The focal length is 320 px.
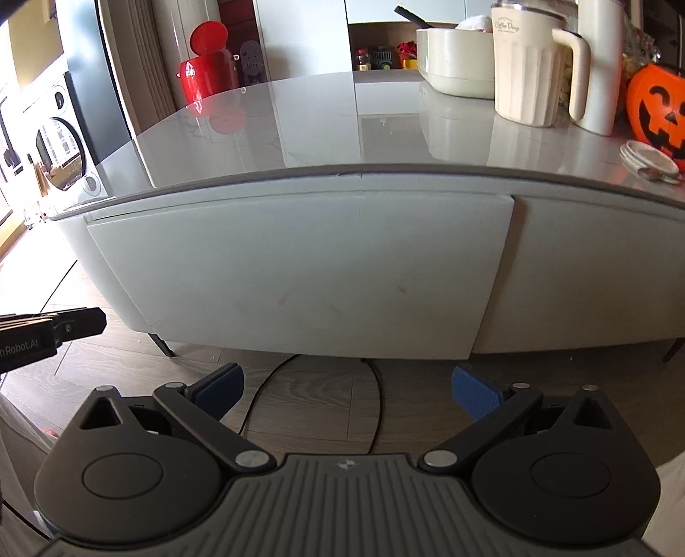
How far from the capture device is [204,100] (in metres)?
0.62

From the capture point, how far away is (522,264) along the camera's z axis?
0.26 m

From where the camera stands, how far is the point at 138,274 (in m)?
0.33

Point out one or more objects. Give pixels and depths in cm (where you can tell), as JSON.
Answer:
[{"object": "black cable", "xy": [381, 399]}, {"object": "orange pumpkin pail", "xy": [659, 112]}, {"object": "cream mug", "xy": [531, 64], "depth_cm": 21.9}, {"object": "white flask", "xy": [600, 64]}]

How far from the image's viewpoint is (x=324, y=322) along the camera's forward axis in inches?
13.53

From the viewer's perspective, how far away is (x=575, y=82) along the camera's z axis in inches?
7.65

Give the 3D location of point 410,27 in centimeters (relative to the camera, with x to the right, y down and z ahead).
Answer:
(33.2, -140.5, 125.2)

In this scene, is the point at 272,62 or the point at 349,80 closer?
the point at 349,80

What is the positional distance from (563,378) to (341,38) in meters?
1.58

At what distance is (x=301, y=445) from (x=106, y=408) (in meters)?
0.44

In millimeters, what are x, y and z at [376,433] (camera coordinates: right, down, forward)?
(44, 223, 462)

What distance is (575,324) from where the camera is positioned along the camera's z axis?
312 millimetres

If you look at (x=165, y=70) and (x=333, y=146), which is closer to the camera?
(x=333, y=146)

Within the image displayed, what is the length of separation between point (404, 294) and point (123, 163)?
420mm

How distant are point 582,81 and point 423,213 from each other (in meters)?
0.22

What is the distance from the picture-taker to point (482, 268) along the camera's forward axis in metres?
0.26

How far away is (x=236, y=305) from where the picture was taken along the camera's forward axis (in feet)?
1.12

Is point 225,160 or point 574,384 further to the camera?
point 574,384
